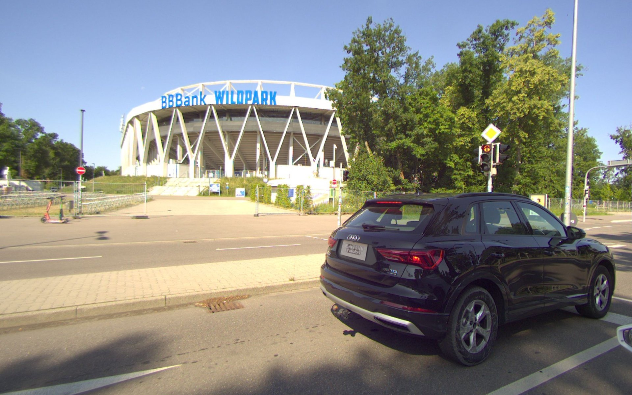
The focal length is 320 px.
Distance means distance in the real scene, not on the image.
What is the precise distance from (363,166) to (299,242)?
66.6 ft

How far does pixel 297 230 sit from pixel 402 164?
20.8 meters

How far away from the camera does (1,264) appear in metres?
7.00

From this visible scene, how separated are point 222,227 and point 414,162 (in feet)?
84.9

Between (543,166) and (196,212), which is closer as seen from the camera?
(196,212)

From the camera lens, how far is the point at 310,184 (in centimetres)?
3526

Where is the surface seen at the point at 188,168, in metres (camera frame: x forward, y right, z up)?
(78.44, -31.48, 7.44)

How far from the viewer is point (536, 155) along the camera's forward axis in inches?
1732

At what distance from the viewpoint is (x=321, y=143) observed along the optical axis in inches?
3085

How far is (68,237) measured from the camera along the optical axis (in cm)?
1141

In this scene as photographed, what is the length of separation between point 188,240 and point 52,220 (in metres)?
8.96

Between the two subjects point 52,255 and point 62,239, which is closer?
point 52,255

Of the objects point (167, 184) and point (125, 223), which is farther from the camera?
point (167, 184)

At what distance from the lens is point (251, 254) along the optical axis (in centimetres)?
868

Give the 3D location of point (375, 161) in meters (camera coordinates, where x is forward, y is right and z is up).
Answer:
(29.83, 5.24, 3.36)

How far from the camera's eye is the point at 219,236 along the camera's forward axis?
518 inches

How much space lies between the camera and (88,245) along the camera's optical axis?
403 inches

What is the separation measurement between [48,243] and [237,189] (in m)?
51.4

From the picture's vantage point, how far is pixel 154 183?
2614 inches

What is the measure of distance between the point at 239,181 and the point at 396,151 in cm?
4074

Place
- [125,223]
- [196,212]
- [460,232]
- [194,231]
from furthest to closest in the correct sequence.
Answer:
[196,212] → [125,223] → [194,231] → [460,232]

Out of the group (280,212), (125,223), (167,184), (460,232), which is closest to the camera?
(460,232)

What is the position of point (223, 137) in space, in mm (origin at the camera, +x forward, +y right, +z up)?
(77170, -22648, 14239)
